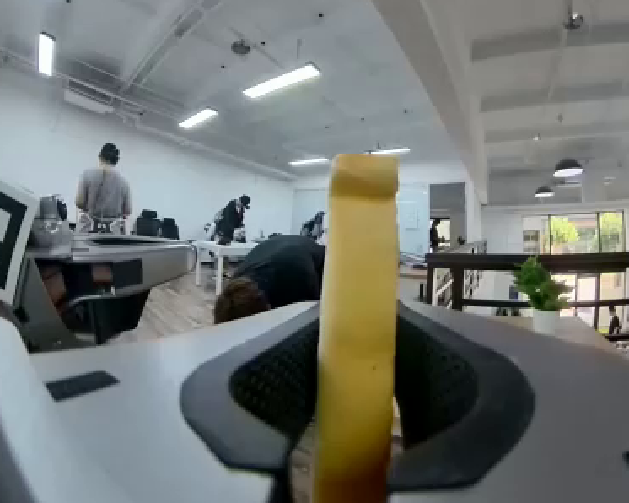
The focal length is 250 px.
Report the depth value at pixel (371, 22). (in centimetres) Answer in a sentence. Pixel (371, 22) lies at roughly 227.9 centimetres from the camera.
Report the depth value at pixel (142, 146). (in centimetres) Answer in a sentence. Pixel (142, 146) lies at roughly 499.1 centimetres from the camera.
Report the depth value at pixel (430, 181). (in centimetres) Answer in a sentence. Pixel (430, 181) lies at roughly 560.1 centimetres from the camera.
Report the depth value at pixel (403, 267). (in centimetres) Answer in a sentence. Pixel (403, 267) lies at roughly 258.0 centimetres from the camera.
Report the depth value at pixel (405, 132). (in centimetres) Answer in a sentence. Pixel (405, 132) lies at roughly 560.4 centimetres from the camera.
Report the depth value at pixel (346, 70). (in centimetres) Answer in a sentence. Pixel (346, 70) lies at roughly 338.2 centimetres from the camera.
